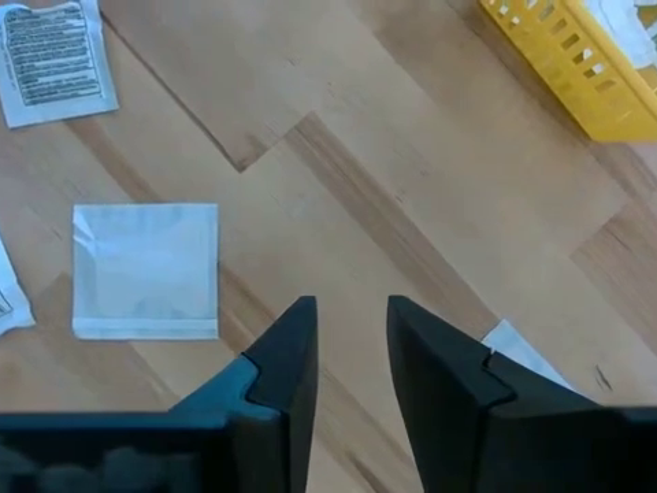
how much distance between gripper fingers and the plain white packet at 144,244
About 13 cm straight-line.

I'd like to know the vertical offset, gripper frame, from my fingers' line to the yellow bin at 630,104.
5 cm up relative to the gripper axis.

Please estimate how far the yellow bin at 630,104 lies ahead of the gripper tips along its pointing axis.
Roughly 7 cm.

State the lateral offset of the yellow bin at 630,104 with respect to the gripper tips.
Roughly 10 cm right.

